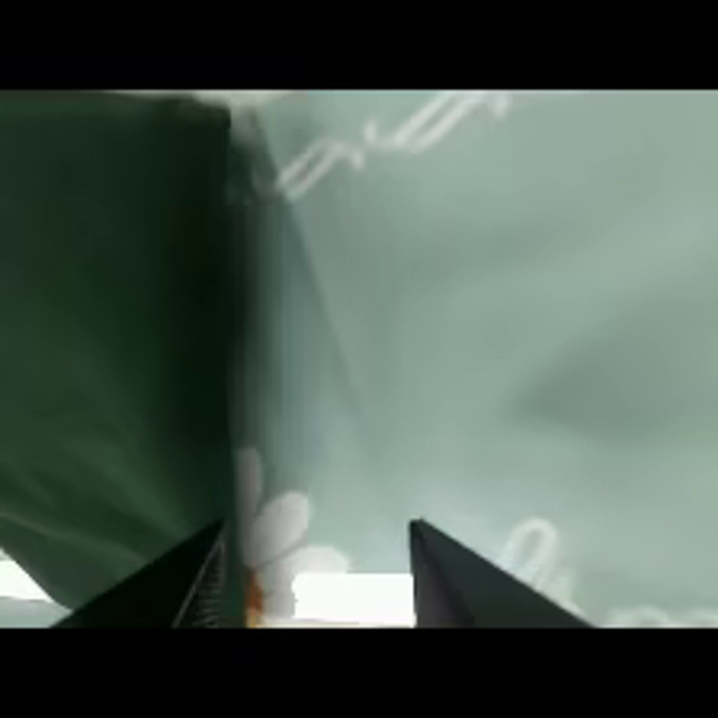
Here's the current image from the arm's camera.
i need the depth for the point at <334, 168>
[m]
0.168 m
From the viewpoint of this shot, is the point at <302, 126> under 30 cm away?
Yes
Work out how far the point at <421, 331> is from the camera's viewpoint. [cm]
17.1 cm
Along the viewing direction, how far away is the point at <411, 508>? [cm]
19.2 cm
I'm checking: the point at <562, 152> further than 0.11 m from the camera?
Yes
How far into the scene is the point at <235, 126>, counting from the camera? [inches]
7.0 in
